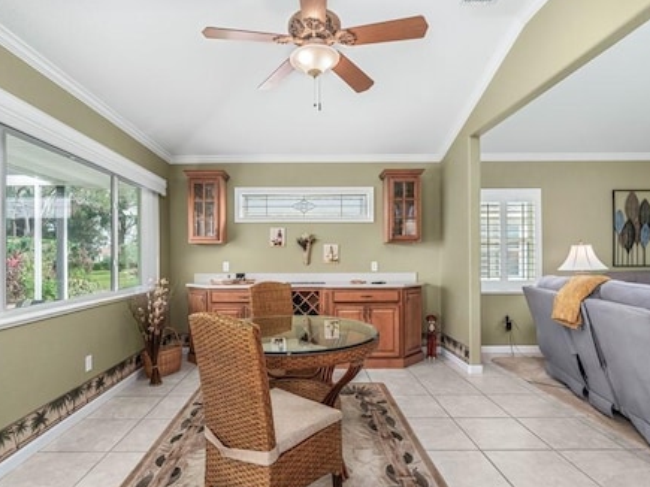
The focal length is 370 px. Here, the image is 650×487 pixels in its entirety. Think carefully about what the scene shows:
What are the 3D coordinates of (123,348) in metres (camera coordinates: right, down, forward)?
(-1.91, 1.00, 3.37)

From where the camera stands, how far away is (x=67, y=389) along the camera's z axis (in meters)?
2.58

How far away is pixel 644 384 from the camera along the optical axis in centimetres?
230

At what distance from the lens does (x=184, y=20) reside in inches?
98.9

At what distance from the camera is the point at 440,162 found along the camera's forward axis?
4.81 m

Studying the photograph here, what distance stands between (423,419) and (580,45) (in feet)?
8.93

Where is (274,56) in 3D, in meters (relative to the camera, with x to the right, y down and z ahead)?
(-0.42, -1.51, 3.01)

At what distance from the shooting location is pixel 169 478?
1.97 m

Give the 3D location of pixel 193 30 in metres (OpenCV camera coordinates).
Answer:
(-0.93, -1.49, 2.61)

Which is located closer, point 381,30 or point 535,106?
point 381,30

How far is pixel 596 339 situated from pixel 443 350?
2.00m

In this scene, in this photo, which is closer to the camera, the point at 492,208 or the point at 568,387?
the point at 568,387

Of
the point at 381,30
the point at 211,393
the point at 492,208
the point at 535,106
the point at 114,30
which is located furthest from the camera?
the point at 492,208

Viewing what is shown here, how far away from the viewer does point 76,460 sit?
2.13m

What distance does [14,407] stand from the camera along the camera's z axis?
82.4 inches

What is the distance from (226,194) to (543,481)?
13.4ft

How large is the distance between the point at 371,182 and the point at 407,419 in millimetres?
2929

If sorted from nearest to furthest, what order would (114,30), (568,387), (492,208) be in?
(114,30)
(568,387)
(492,208)

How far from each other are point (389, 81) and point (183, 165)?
108 inches

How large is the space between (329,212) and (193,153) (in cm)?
186

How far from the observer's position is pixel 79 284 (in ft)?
9.76

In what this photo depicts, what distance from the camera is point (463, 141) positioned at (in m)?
4.08
